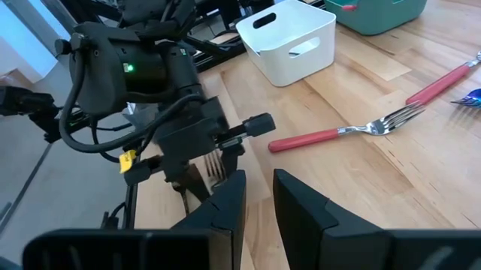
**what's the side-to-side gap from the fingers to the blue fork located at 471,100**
26.8 cm to the right, more or less.

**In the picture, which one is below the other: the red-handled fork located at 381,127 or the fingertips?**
The fingertips appear below the red-handled fork located at 381,127 in the picture.

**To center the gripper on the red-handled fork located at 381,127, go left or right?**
Hmm, right.

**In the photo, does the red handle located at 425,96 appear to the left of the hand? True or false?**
False.

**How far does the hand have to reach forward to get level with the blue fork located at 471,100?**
19.1 cm forward.

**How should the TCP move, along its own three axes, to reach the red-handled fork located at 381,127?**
Shift 17.3 cm to the right, 4.3 cm down and 20.1 cm forward.

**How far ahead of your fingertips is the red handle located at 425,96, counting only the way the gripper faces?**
I'd say 22.1 cm.

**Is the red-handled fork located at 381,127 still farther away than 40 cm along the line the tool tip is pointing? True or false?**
False.

